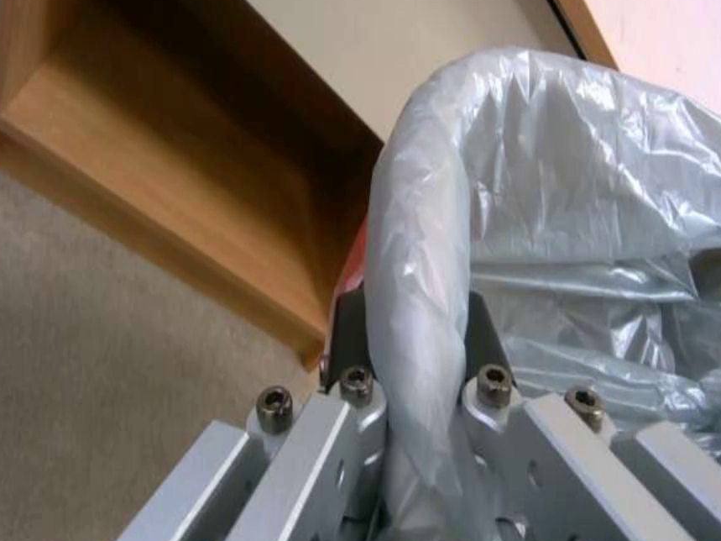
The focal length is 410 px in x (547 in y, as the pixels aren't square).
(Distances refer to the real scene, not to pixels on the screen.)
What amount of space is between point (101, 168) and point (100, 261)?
0.257 ft

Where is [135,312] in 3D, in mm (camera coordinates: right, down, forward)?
(-240, 33, 435)

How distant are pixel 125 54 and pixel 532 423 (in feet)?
1.753

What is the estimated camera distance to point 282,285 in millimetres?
505

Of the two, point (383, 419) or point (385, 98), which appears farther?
point (385, 98)

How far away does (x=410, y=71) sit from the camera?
12.57 inches

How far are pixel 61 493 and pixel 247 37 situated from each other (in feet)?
1.581

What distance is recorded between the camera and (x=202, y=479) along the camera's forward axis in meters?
0.074

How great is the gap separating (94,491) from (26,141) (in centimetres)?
24.0

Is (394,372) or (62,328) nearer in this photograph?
(394,372)

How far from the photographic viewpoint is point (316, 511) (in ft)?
0.236

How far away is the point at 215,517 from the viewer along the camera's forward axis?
73 millimetres

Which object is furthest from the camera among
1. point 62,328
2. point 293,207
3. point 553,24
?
point 293,207

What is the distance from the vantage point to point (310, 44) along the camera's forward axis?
0.311m

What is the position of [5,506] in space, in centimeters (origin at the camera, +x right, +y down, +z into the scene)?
(-27.0, 13.5, 30.8)

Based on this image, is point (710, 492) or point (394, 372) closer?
point (710, 492)

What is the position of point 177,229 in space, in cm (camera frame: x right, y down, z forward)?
(-19.3, -3.2, 43.2)

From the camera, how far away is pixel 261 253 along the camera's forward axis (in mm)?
501

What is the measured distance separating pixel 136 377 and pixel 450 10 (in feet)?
1.260

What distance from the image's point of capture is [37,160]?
0.385 metres

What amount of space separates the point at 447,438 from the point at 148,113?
18.75 inches

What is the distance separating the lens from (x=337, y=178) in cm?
68.2

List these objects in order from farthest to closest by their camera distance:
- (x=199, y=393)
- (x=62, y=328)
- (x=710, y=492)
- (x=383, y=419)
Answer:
1. (x=199, y=393)
2. (x=62, y=328)
3. (x=383, y=419)
4. (x=710, y=492)
